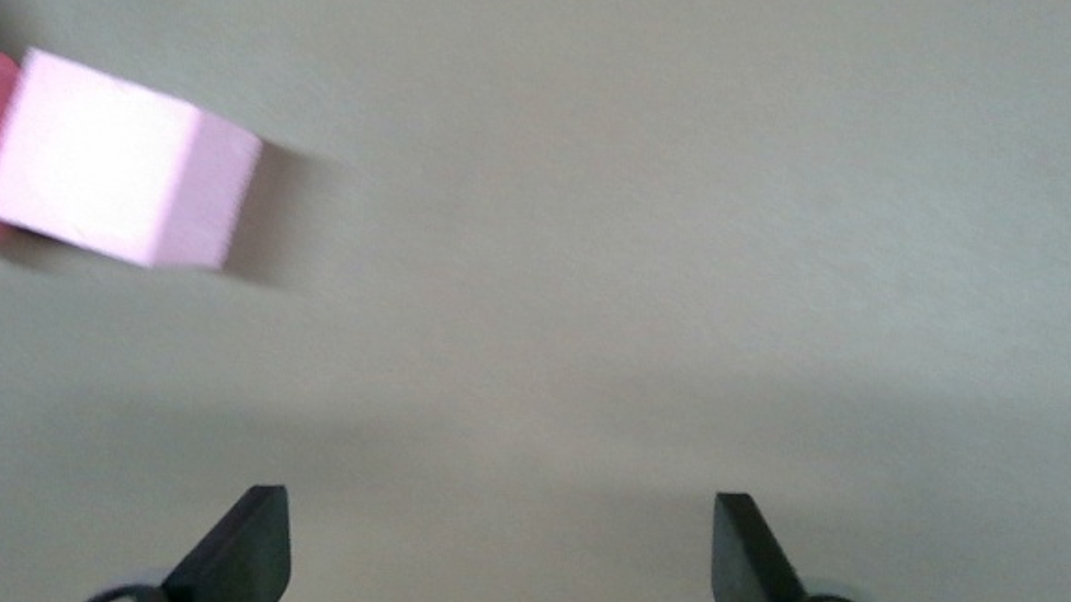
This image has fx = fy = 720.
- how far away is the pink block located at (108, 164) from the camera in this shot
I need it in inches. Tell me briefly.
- The pink block located at (108, 164) has a depth from the camera of 9.9 in.
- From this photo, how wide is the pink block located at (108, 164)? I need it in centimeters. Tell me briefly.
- The breadth of the pink block located at (108, 164) is about 5.9 cm.
